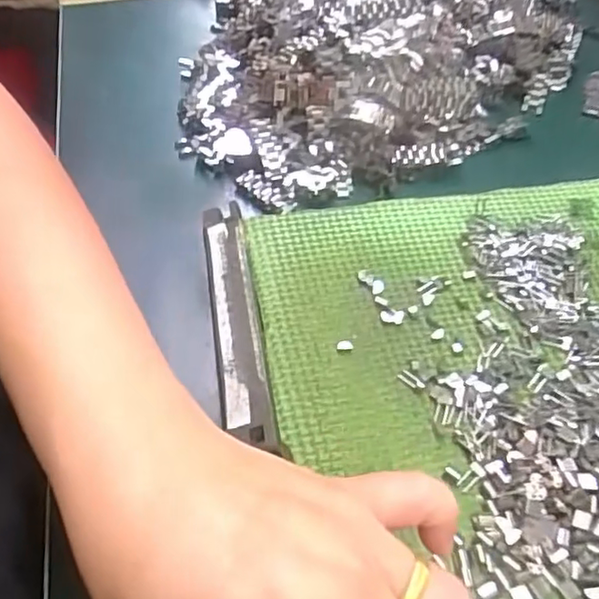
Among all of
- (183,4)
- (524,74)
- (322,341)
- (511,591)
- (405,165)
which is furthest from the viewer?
(183,4)

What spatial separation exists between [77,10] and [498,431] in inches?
16.75

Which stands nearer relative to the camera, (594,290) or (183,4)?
(594,290)

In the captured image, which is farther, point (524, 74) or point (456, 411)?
point (524, 74)

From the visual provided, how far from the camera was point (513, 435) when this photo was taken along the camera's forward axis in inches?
9.89

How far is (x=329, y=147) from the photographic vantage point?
34.7 cm

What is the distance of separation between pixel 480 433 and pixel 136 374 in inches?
5.57

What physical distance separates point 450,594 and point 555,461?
0.095 m

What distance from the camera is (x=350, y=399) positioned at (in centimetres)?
26.2

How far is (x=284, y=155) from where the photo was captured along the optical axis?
13.54 inches

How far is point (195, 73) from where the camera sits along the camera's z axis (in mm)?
389

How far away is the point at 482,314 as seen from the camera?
11.37 inches

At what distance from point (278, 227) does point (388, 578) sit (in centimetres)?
19.2

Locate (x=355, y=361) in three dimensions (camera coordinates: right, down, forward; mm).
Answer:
(25, 28, 273)

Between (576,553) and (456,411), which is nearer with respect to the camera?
(576,553)

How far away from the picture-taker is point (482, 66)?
391 millimetres

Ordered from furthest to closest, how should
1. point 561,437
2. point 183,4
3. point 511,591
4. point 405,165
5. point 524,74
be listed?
1. point 183,4
2. point 524,74
3. point 405,165
4. point 561,437
5. point 511,591

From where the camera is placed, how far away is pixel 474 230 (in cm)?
32.0

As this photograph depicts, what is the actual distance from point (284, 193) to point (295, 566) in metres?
0.222

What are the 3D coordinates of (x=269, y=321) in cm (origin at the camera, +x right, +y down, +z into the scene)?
(-1.4, 1.0, 28.4)

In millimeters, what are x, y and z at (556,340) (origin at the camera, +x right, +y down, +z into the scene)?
(117, 19, 283)

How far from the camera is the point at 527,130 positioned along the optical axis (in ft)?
1.271

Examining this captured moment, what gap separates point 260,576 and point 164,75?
349mm
